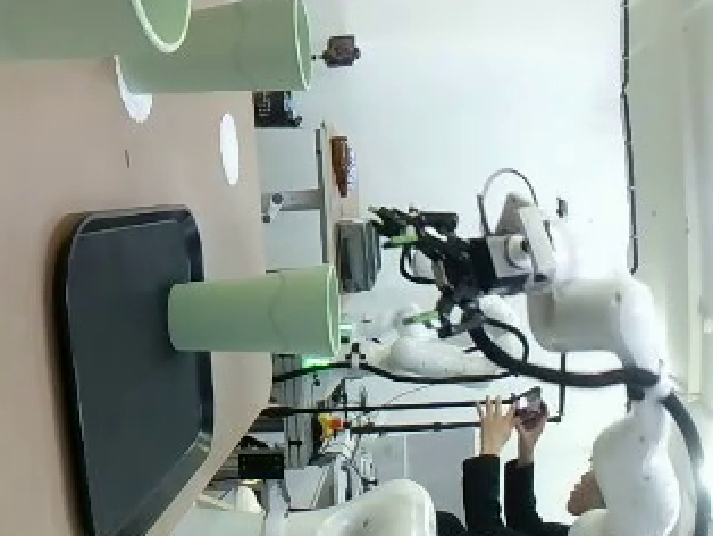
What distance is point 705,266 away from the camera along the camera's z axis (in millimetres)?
3948

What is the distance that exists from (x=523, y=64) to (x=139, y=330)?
3276 mm

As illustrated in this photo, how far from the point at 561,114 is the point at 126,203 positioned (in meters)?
3.31

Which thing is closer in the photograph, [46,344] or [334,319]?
[46,344]

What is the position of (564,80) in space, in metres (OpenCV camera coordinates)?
(0.974, -0.866, 3.688)

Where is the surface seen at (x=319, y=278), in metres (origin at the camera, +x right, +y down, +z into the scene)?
(-0.034, 0.009, 0.752)

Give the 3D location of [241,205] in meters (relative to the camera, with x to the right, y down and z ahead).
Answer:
(-0.158, -0.088, 1.141)

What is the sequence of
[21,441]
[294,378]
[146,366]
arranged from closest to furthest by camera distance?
[21,441] → [146,366] → [294,378]

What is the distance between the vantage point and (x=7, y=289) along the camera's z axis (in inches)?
18.37

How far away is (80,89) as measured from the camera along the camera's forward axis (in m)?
0.59

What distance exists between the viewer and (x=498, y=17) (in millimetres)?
3626

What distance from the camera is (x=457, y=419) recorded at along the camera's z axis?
279.8cm

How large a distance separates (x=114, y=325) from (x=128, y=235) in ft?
0.28

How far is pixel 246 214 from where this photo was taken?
116.1 centimetres

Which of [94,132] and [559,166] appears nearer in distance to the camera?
[94,132]

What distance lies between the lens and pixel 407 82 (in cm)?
366.6

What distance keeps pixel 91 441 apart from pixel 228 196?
538 millimetres

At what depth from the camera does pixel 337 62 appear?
2.31m

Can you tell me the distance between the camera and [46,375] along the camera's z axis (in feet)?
1.68

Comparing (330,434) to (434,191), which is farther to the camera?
(434,191)

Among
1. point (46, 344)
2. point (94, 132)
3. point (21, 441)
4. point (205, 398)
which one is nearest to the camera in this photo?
point (21, 441)

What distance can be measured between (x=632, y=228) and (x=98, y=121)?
11.777ft

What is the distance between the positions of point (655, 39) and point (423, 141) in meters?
1.38
